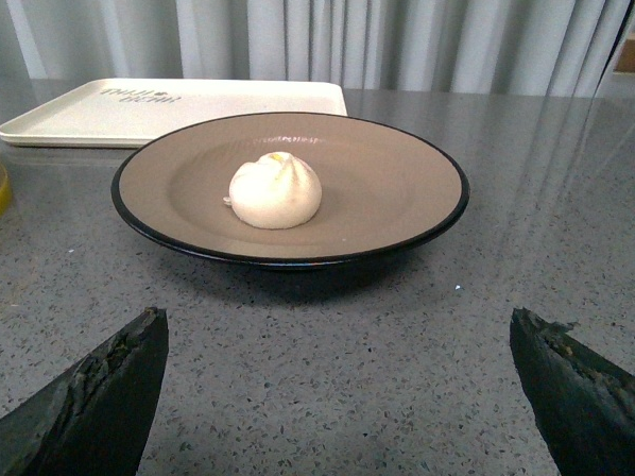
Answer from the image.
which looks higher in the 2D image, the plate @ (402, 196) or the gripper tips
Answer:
The plate @ (402, 196).
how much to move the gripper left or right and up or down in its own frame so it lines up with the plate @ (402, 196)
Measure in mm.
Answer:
63 mm to the right and 55 mm down.
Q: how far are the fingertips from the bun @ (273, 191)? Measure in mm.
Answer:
Roughly 155 mm.
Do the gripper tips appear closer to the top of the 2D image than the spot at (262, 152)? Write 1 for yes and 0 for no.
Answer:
0.
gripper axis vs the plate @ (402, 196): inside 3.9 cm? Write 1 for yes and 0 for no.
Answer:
0
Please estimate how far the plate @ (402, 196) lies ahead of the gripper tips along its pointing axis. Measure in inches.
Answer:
Roughly 7.1 in.
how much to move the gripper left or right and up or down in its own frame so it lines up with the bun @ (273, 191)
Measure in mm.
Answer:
21 mm to the left and 37 mm down.
